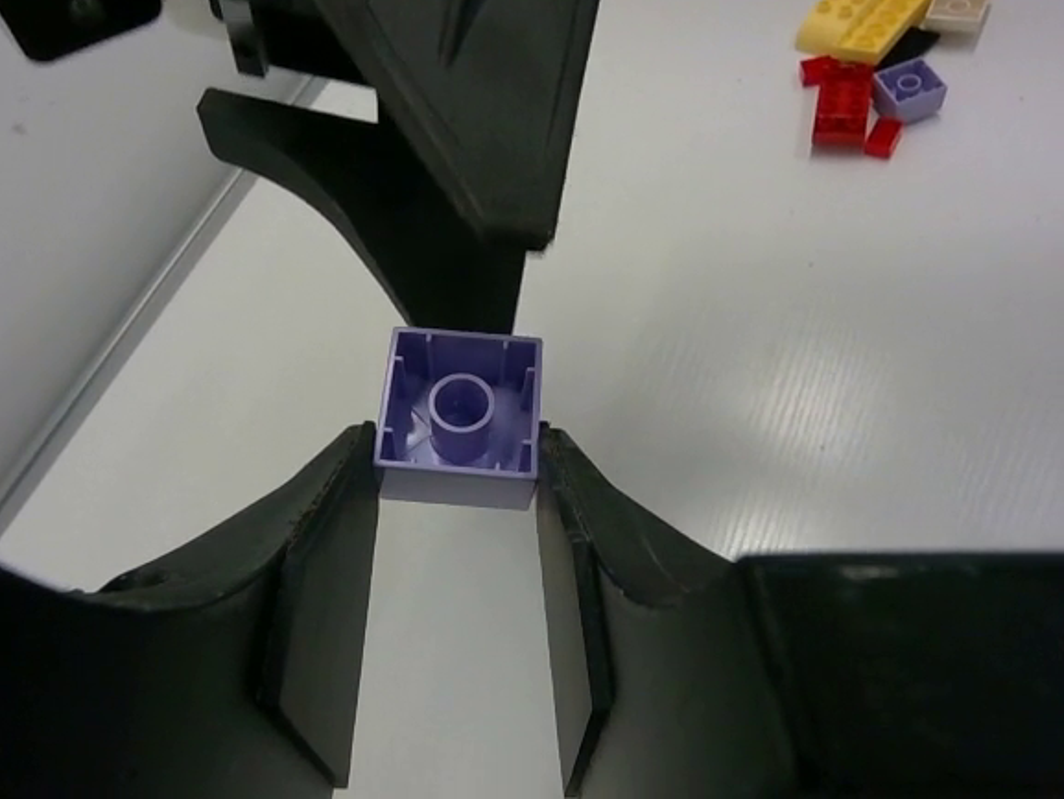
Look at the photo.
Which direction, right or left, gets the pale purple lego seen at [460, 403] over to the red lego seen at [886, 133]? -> right
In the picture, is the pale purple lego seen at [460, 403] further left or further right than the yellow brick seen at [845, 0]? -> left
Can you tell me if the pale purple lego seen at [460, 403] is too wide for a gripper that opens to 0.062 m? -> no
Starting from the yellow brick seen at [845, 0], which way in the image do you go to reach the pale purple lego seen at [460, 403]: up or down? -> down
